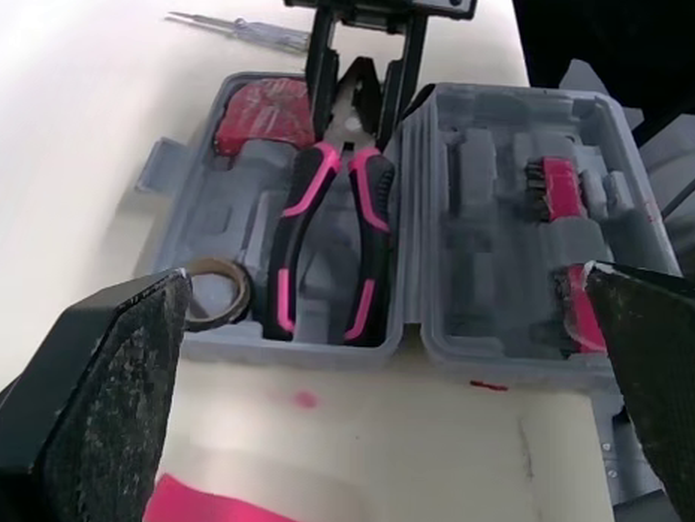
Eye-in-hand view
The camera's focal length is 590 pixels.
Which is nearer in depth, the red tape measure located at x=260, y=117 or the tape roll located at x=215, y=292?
The tape roll

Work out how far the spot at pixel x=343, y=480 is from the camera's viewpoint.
About 22.7cm

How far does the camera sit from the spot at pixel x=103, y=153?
About 34.7cm

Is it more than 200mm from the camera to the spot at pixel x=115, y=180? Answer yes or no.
Yes

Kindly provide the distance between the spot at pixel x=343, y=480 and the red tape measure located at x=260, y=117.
About 21.0cm

